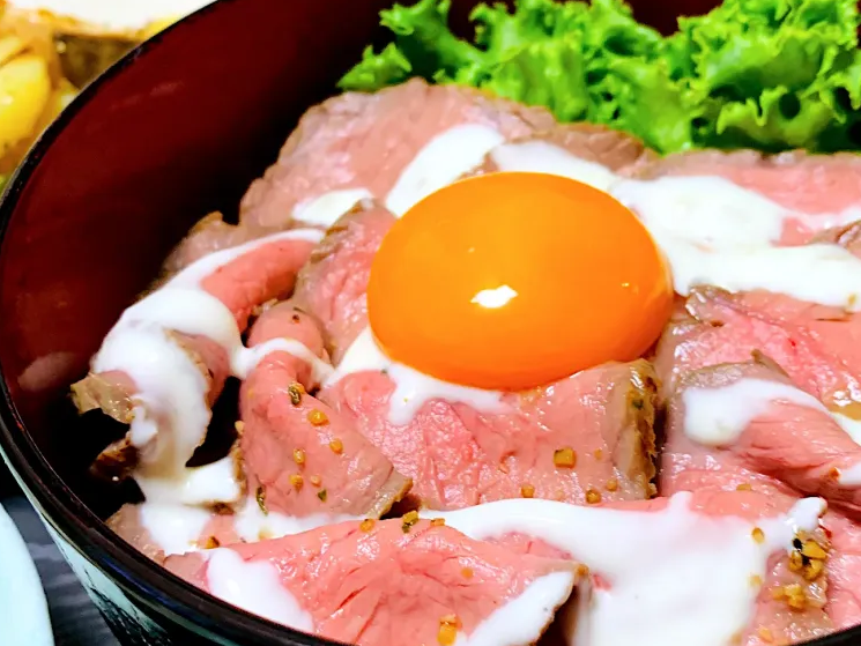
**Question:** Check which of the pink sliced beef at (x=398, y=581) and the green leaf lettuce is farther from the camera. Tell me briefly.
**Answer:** Farther: the green leaf lettuce

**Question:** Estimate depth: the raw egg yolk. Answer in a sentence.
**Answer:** The camera is 23 centimeters from the raw egg yolk.

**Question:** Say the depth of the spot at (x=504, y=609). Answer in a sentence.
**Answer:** It's 20 centimeters away.

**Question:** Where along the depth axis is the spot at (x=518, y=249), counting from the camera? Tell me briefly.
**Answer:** About 24 centimeters.

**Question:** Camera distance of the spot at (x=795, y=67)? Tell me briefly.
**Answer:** 27 centimeters, roughly.

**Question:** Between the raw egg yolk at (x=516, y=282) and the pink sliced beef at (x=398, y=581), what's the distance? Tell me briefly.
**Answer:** About 5 centimeters, straight-line.

